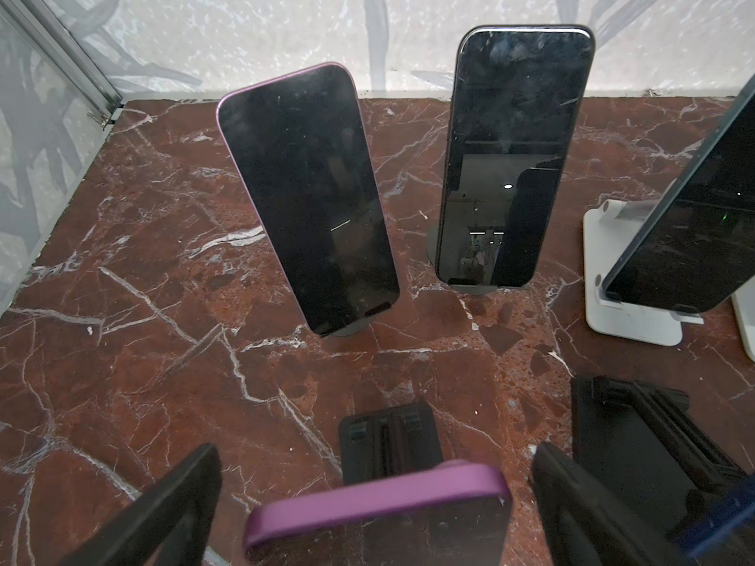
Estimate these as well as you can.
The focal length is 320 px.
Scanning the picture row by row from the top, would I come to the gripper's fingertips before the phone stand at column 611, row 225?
no
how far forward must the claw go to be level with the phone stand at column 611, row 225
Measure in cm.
approx. 20.3 centimetres
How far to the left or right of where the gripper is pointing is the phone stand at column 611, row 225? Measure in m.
right 0.204 metres
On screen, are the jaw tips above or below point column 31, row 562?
above
